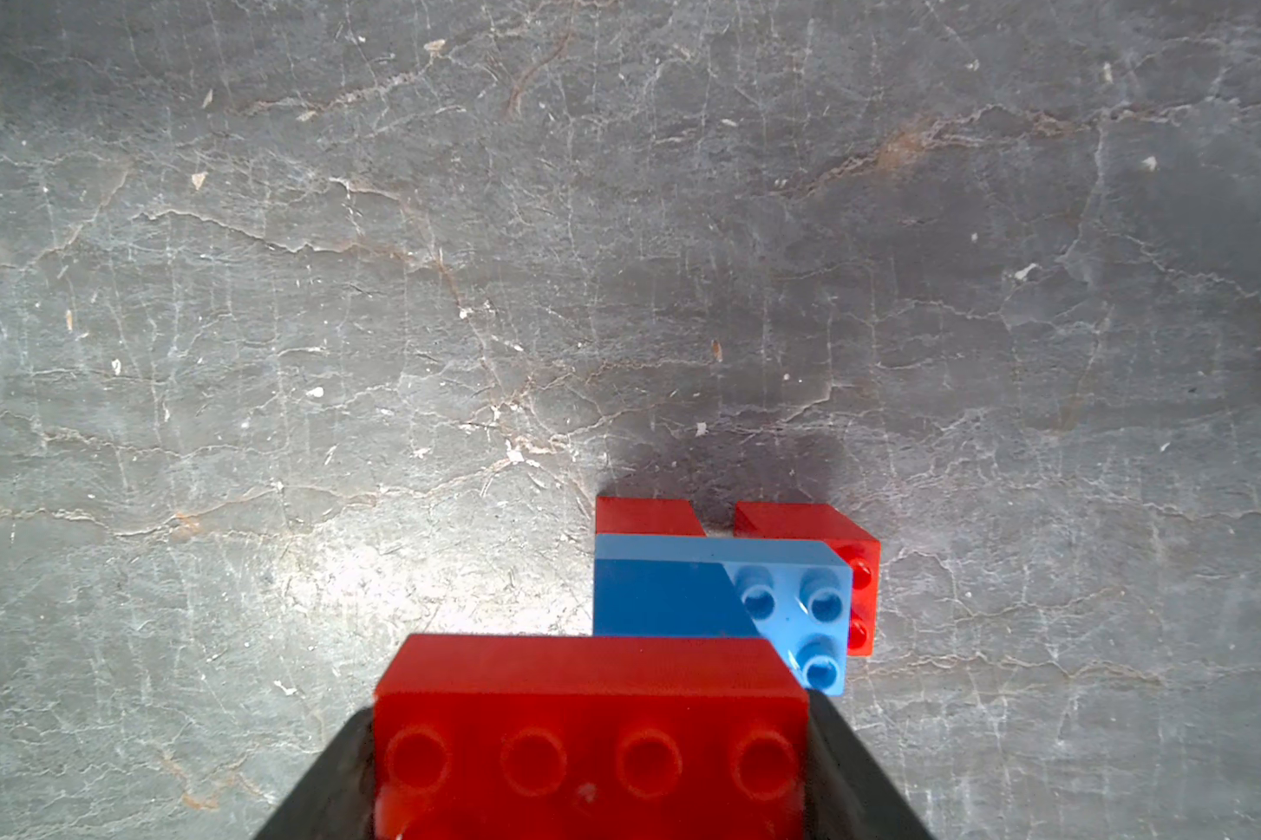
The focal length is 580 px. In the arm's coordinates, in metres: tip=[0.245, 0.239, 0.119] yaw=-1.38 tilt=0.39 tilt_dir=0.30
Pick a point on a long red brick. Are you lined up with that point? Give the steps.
Long red brick: pixel (587, 782)
Going straight down, the gripper lands at: (582, 756)
Error right in the picture ~ 0.001 m
Error up in the picture ~ 0.001 m
Picture right, in the arm's axes = (cos(yaw), sin(yaw)) = (cos(-1.38), sin(-1.38)) = (0.190, -0.982)
Picture up, in the arm's axes = (-sin(yaw), cos(yaw)) = (0.982, 0.190)
Move = error right * picture right + error up * picture up = 0.001 * (0.190, -0.982) + 0.001 * (0.982, 0.190) = (0.001, -0.001) m
Goal = tip + move = (0.245, 0.239) + (0.001, -0.001) = (0.246, 0.238) m
Length of the move = sqrt(0.001**2 + (-0.001)**2) = 0.001 m
Lined up (within 0.02 m)? 0.001 < 0.02, so yes
